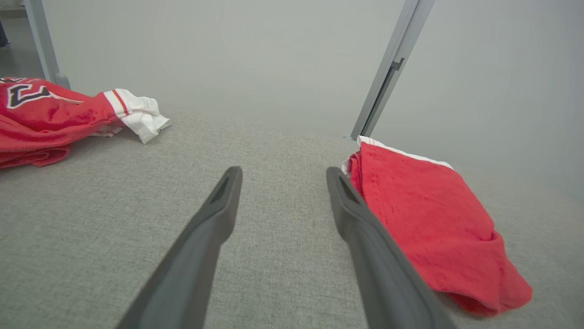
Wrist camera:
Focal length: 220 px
the depth at the surface at (x=261, y=93), in cm? Leave out the unit.
Answer:
67.9
How much extra distance from the camera does the surface at (x=416, y=45) have compared with the surface at (x=135, y=188), in cm? Leave out the unit.
Answer:
36.9
Tell me the distance from the viewpoint to the surface at (x=152, y=257). Measure in cm. Leave out the unit.
Answer:
16.8
camera to the surface at (x=155, y=47) distance pls
Measure in cm. Leave out the unit.
Answer:
63.1
Which one is deeper in the image, the surface at (x=487, y=200) or the surface at (x=298, y=211)?
Answer:
surface at (x=487, y=200)
Give me the direct distance from the surface at (x=487, y=200) to the surface at (x=298, y=211). Measure in cm. Leave out the unit.
Answer:
30.4
